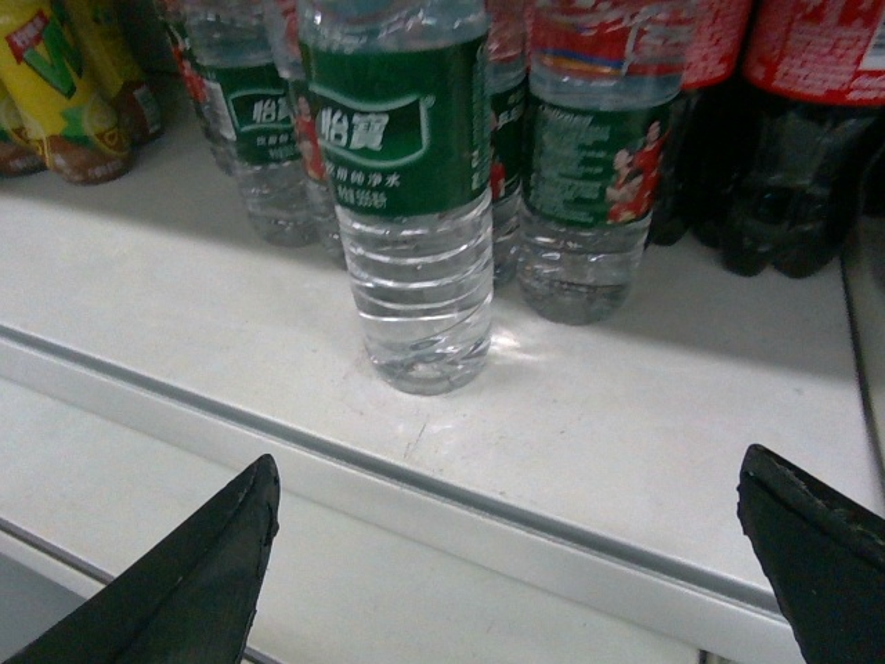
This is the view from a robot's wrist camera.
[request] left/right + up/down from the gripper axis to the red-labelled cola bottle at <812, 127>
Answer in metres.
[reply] 0.151 m right and 0.031 m up.
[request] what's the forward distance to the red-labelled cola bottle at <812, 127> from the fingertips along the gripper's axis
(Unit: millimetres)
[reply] 190 mm.
